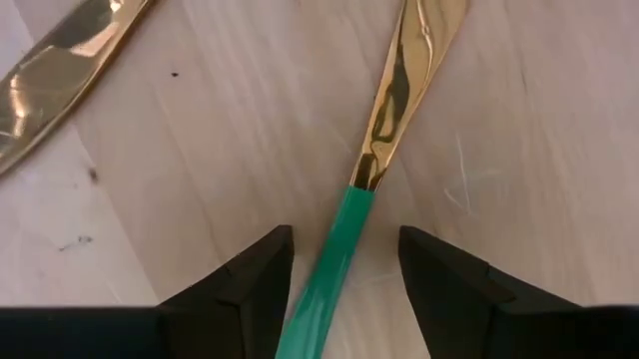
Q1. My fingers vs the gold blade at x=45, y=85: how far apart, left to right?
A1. I'd say 8.3 cm to the left.

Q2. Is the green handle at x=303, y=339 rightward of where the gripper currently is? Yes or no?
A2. no

